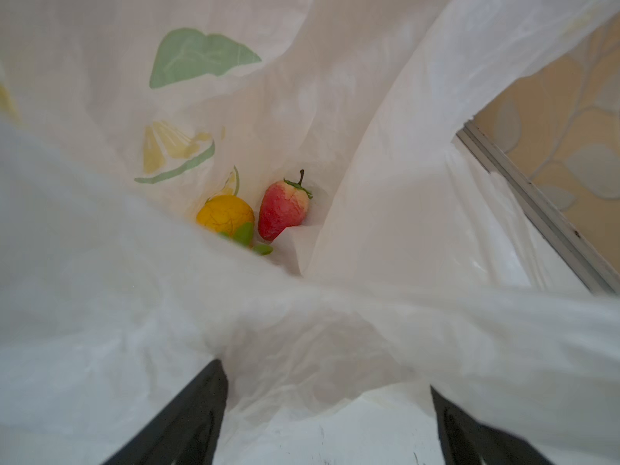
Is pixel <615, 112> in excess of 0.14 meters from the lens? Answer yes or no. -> Yes
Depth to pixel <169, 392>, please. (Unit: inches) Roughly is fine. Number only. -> 8
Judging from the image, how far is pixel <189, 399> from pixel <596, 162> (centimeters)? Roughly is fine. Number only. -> 38
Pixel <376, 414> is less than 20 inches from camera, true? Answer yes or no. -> Yes
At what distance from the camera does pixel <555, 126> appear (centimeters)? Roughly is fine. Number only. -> 27
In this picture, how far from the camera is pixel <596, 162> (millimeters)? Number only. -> 242
